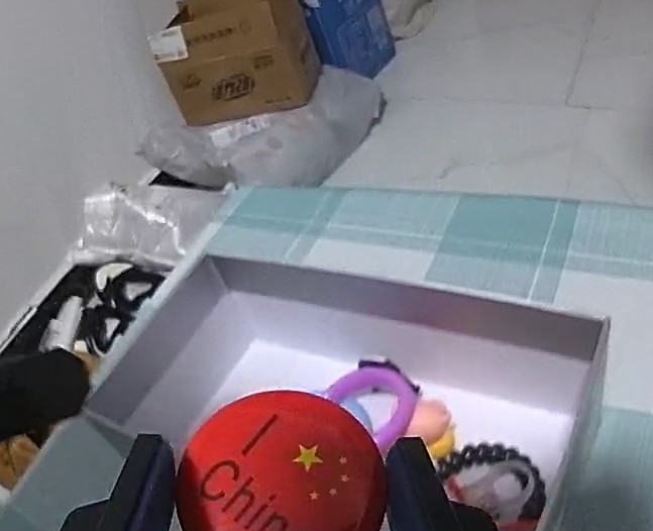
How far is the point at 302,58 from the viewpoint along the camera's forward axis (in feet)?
3.693

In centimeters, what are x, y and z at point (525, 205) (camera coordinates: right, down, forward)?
(11.2, -3.4, 33.7)

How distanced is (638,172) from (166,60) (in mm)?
863

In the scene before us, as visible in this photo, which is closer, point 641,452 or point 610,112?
point 641,452

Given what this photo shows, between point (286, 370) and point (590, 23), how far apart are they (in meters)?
1.402

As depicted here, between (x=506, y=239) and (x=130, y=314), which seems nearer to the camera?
(x=506, y=239)

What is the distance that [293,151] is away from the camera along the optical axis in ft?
3.562

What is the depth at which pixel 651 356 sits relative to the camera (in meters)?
0.242

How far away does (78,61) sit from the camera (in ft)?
3.431

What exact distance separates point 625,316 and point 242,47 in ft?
3.117

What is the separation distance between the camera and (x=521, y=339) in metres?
0.219

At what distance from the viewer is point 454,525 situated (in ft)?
0.291

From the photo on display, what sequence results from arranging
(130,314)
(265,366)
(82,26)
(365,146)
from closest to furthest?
(265,366), (130,314), (82,26), (365,146)

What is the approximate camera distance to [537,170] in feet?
3.322

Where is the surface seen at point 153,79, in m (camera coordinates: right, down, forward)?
(-0.348, -0.384, 1.202)

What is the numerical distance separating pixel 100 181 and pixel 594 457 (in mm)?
1088

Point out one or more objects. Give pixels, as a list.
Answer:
- black bead bracelet [499,466]
- open grey box [580,401]

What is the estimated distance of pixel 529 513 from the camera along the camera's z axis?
206mm
